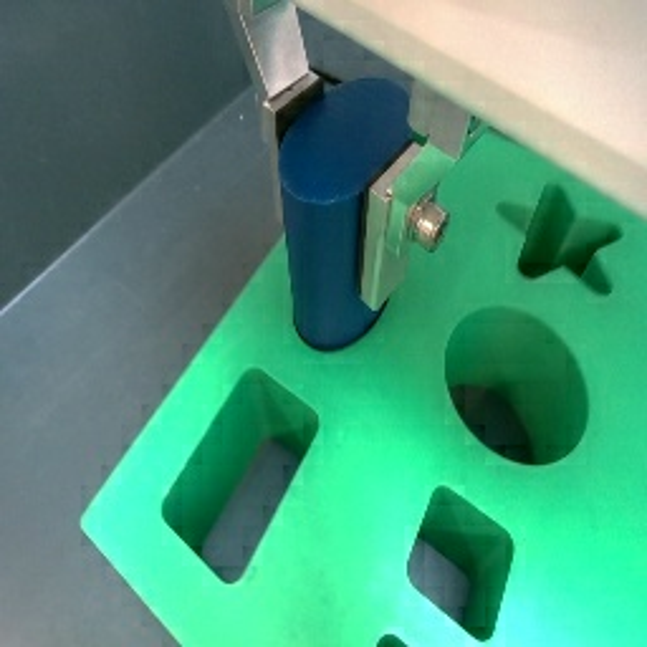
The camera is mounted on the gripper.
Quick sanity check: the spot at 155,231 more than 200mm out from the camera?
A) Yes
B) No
A
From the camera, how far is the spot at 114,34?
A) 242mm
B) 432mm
A
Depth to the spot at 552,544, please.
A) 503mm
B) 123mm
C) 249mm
B
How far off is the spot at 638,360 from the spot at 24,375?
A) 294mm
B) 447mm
A
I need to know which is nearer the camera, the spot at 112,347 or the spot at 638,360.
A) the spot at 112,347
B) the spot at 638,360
B
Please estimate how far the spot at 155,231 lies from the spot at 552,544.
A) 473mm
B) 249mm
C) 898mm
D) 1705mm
B
